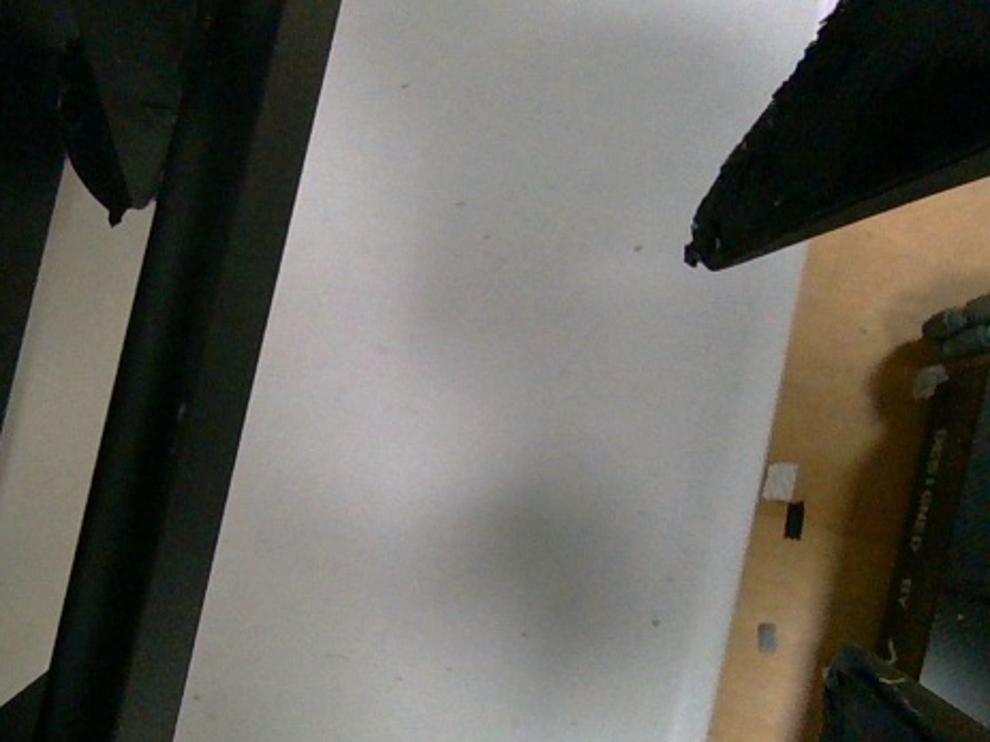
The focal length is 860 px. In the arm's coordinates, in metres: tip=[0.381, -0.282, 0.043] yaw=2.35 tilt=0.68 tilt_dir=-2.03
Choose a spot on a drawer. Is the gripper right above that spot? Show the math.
Drawer: at (520, 572)
Spot straight below the gripper: (539, 591)
Offset right in the picture ~ -0.005 m
Offset up in the picture ~ 0.005 m
Picture right, in the arm's axes = (cos(yaw), sin(yaw)) = (cos(2.35), sin(2.35)) = (-0.703, 0.711)
Picture up, in the arm's axes = (-sin(yaw), cos(yaw)) = (-0.711, -0.703)
Move = offset right * picture right + offset up * picture up = -0.005 * (-0.703, 0.711) + 0.005 * (-0.711, -0.703) = (0.000, -0.007) m
New position = tip + move = (0.381, -0.282) + (0.000, -0.007) = (0.381, -0.289) m
Distance to move = sqrt(0.000**2 + (-0.007)**2) = 0.007 m
Lined up (within 0.02 m)? 0.007 < 0.02, so yes
